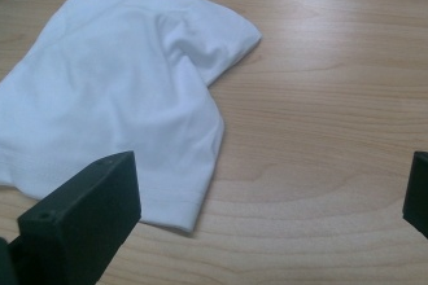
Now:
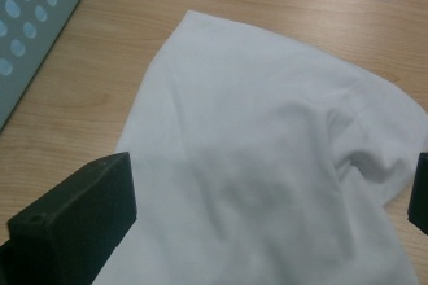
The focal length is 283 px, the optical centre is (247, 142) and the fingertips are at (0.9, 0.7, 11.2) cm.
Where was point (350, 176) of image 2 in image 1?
[181, 61]
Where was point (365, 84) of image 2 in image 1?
[200, 6]
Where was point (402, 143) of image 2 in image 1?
[226, 41]
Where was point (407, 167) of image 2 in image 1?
[225, 54]
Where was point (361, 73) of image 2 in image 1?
out of view
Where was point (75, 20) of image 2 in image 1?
out of view
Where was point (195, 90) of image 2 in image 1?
[81, 19]
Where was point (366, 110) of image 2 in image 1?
[200, 21]
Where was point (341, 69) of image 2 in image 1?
out of view
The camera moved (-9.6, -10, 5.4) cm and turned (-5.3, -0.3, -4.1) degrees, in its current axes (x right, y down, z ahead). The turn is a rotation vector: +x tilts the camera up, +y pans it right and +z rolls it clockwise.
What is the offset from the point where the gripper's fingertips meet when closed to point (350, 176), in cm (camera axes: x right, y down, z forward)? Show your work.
Same point in image 1: (181, 61)
Lens distortion: small
With the camera's turn undone = (181, 61) rotated by (5.3, 0.3, 4.1) degrees = (188, 27)
Disparity in x = 188 − 350 = -162 px
Pixels from centre = 188 − 247 = -59 px
Depth = (focal length × move right − pixels from centre × move ahead) ÷ disparity = (283 × (-9.6) − (-59) × 5.4) ÷ (-162) = (-2716.8 − (-318.6)) ÷ (-162) = -2398.2 ÷ (-162) = 14.8 cm
Right of the camera = (x − centre x) × depth ÷ focal length = (350 − 247) × 14.8 ÷ 283 = 5.4 cm
Down from the camera = (y − centre y) × depth ÷ focal length = (176 − 142) × 14.8 ÷ 283 = 1.8 cm
From the fingertips = (right, down, depth) − fingertips = (5.4, 1.8, 14.8) − (0.9, 0.7, 11.2) = (4.5, 1.1, 3.6) cm
If I closed now, would that point be between the fingertips? no
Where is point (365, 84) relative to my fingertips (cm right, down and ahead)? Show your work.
Same point in image 1: (200, 6)
Lens distortion: small
With the camera's turn undone = (200, 6) rotated by (5.3, 0.3, 4.1) degrees = (210, -31)
Disparity in x = 210 − 365 = -155 px
Pixels from centre = 210 − 247 = -37 px
Depth = (focal length × move right − pixels from centre × move ahead) ÷ disparity = (283 × (-9.6) − (-37) × 5.4) ÷ (-155) = (-2716.8 − (-199.8)) ÷ (-155) = -2517 ÷ (-155) = 16.2 cm
Right of the camera = (x − centre x) × depth ÷ focal length = (365 − 247) × 16.2 ÷ 283 = 6.8 cm
Down from the camera = (y − centre y) × depth ÷ focal length = (84 − 142) × 16.2 ÷ 283 = -3.3 cm
From the fingertips = (right, down, depth) − fingertips = (6.8, -3.3, 16.2) − (0.9, 0.7, 11.2) = (5.9, -4.0, 5.0) cm
If I closed now, would that point be between the fingertips? no
